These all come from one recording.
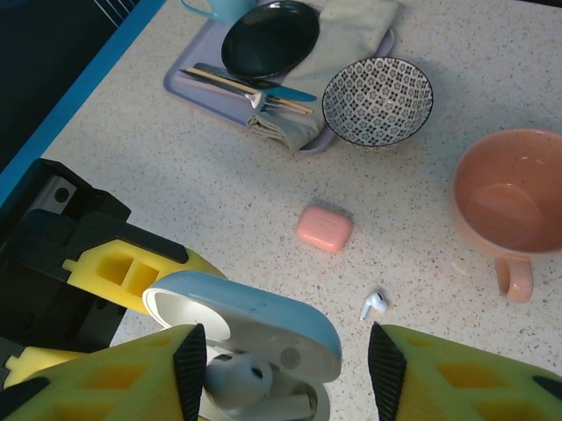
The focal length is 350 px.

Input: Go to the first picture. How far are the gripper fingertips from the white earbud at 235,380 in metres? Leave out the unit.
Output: 0.016
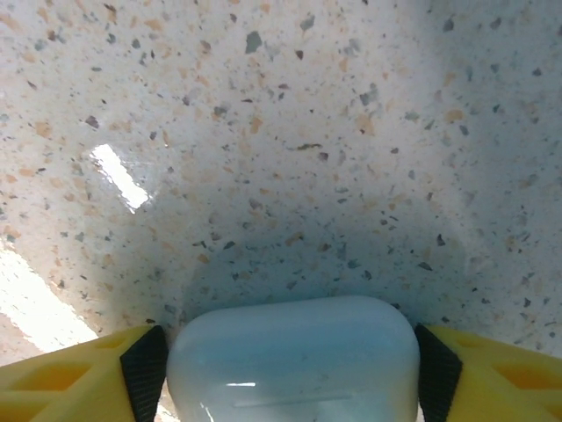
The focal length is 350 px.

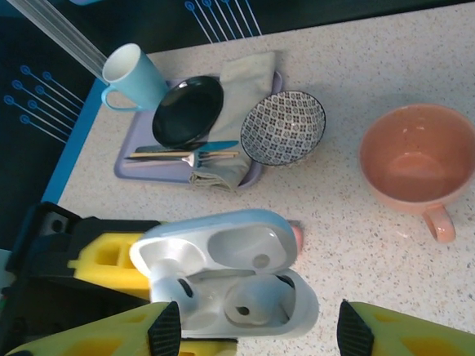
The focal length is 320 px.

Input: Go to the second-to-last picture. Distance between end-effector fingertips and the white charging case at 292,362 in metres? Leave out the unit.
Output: 0.020
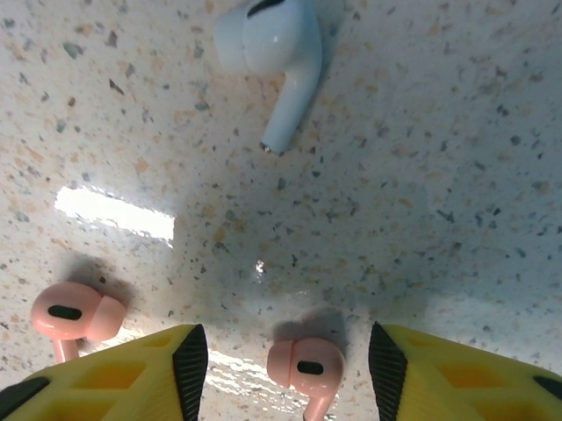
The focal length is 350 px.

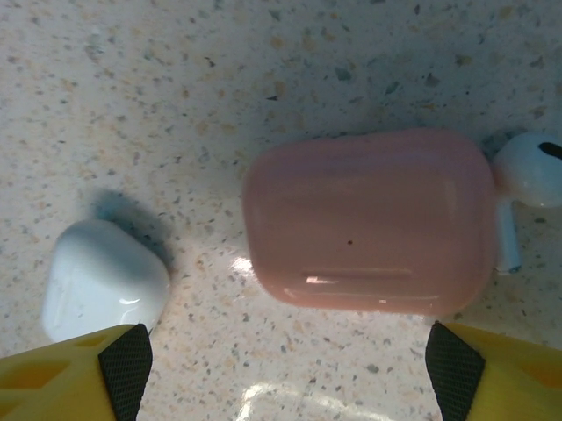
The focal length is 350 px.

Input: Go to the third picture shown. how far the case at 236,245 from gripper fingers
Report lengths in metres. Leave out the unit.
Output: 0.026
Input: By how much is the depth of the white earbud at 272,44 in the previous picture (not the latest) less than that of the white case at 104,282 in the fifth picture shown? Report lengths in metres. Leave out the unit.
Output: 0.050
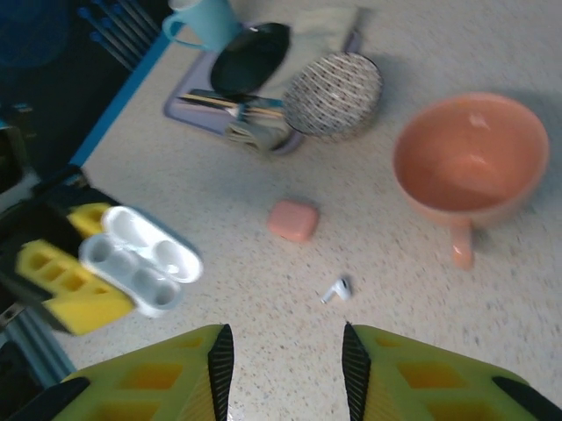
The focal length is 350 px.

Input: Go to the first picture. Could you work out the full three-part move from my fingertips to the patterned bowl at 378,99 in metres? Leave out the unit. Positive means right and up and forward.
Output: 0.114, 0.013, 0.372
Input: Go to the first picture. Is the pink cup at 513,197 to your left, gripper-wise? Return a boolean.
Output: False
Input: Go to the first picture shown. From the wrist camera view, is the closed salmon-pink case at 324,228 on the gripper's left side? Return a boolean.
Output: False
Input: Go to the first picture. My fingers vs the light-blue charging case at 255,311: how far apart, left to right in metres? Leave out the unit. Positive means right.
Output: -0.008
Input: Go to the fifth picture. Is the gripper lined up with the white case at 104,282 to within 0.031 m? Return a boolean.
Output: False
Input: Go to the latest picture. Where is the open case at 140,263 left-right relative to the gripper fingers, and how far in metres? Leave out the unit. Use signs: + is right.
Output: -0.080
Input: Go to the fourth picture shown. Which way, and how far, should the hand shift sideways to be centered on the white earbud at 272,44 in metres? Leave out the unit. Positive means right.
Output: -0.003
